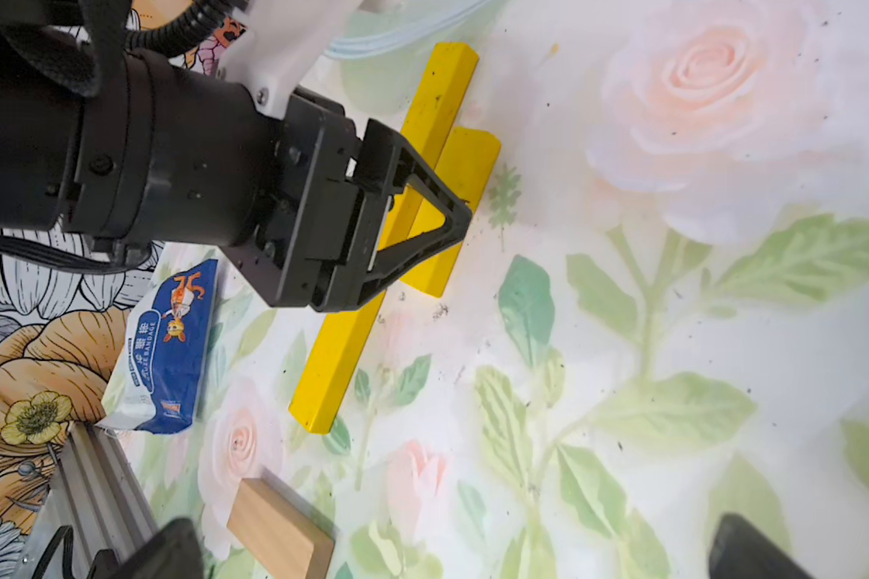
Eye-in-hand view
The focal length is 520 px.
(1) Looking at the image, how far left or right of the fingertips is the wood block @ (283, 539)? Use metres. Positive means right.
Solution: -0.100
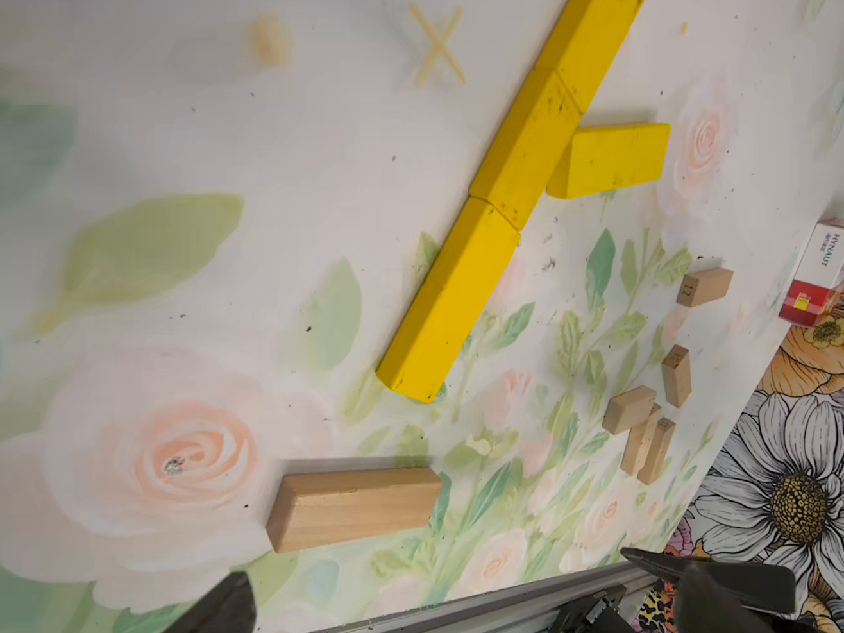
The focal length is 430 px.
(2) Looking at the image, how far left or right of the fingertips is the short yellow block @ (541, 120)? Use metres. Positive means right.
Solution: +0.032
